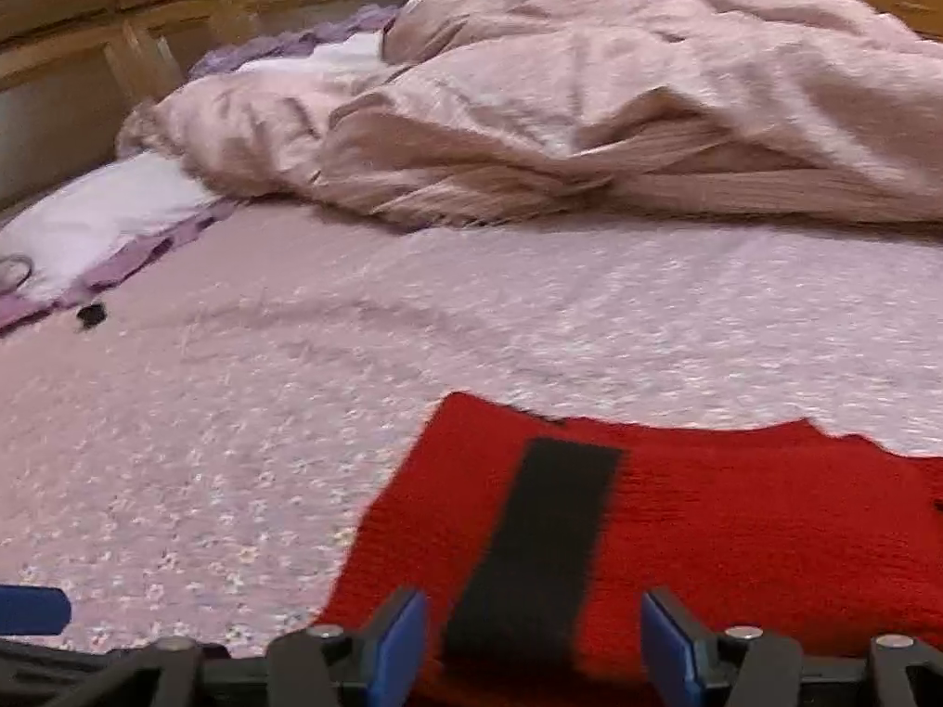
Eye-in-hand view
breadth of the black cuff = 3.7 centimetres
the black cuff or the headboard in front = The black cuff
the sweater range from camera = 20.9 centimetres
